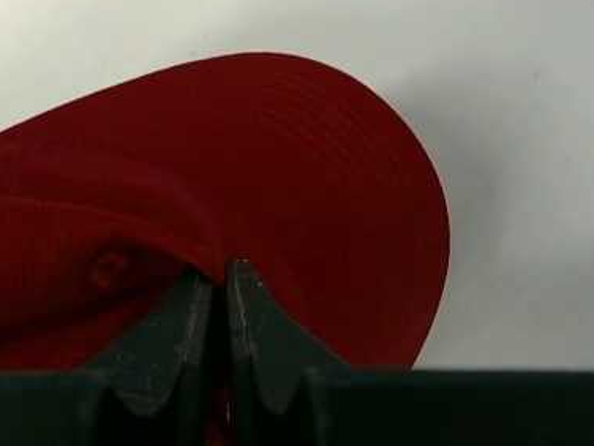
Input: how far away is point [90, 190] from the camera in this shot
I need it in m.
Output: Roughly 0.146 meters.
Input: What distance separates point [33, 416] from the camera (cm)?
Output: Roughly 3.1 centimeters.
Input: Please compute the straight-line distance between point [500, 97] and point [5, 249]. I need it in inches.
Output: Roughly 10.2 inches.
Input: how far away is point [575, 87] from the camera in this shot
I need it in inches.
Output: Roughly 12.1 inches.
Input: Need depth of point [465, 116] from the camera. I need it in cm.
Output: Roughly 32.2 centimeters.
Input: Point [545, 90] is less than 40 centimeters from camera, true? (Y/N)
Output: Y.
